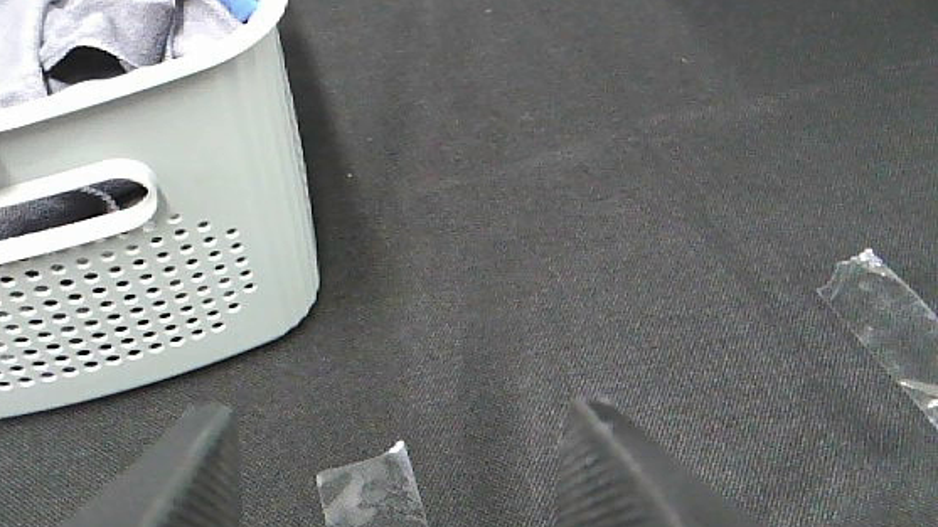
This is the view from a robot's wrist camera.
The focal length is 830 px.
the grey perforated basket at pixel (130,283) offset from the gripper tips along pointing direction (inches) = 9.3
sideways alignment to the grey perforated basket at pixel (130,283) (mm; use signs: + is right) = -113
